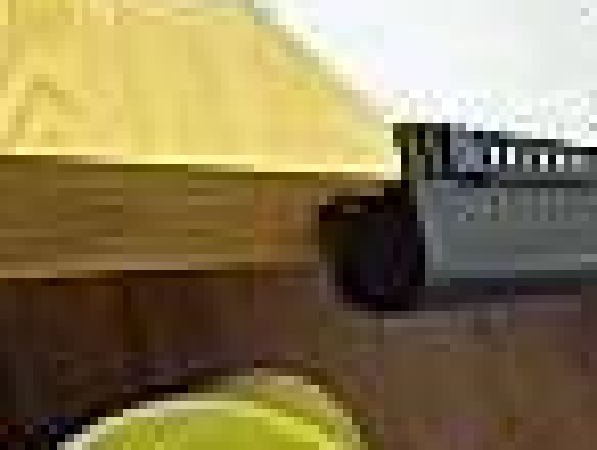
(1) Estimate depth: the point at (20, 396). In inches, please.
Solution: 38.2
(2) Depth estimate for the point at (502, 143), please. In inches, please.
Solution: 12.9
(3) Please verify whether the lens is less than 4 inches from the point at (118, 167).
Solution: No.
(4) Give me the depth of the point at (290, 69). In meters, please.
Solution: 0.268
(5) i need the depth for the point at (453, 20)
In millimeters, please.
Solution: 395
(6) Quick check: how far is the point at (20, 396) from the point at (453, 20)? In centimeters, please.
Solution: 80.4
